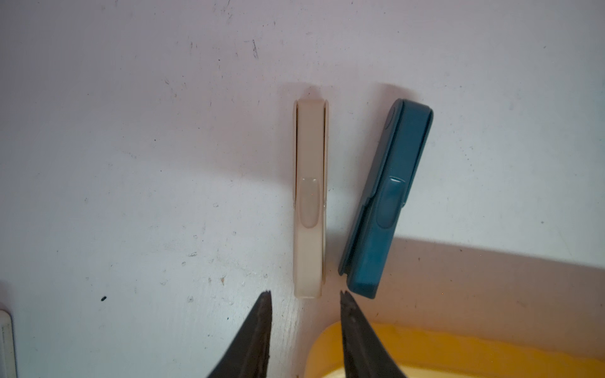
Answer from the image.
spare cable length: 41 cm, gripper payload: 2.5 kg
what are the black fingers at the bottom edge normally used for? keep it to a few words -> grasping and holding objects
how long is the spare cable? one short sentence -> The spare cable is 41 cm long.
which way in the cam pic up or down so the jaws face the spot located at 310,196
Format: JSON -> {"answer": "up"}
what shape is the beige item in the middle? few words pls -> long, narrow rectangle
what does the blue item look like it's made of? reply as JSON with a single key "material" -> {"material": "plastic"}
